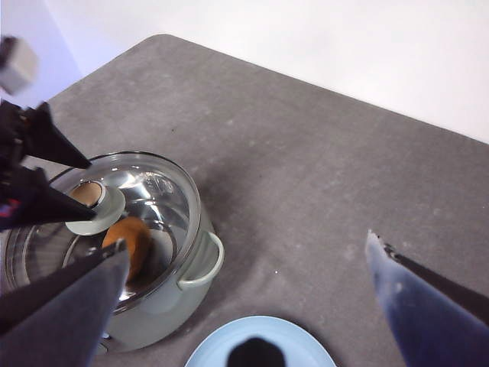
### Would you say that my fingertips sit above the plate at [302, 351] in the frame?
yes

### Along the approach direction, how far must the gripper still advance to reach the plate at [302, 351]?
21.1 cm

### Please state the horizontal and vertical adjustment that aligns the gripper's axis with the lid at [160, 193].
left 13.2 cm, then down 12.6 cm

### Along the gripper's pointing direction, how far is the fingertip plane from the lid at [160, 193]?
35.4 cm

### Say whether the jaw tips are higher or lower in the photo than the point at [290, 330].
higher

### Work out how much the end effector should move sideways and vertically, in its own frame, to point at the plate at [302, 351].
right 6.6 cm, then down 28.1 cm

